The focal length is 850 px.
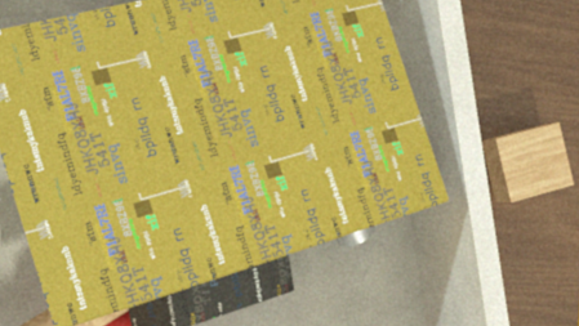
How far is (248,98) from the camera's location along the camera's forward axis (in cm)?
44.3

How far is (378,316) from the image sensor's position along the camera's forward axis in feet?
1.916

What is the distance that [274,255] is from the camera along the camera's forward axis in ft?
1.415

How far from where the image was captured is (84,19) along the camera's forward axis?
0.430 metres

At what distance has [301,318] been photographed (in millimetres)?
575
